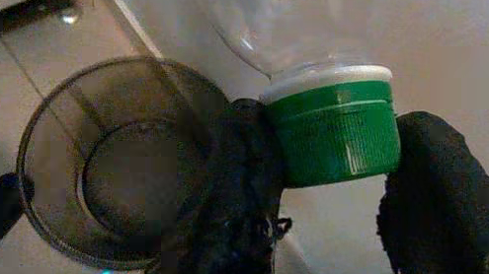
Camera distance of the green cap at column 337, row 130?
7.7 centimeters
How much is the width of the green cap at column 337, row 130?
2.4 centimeters
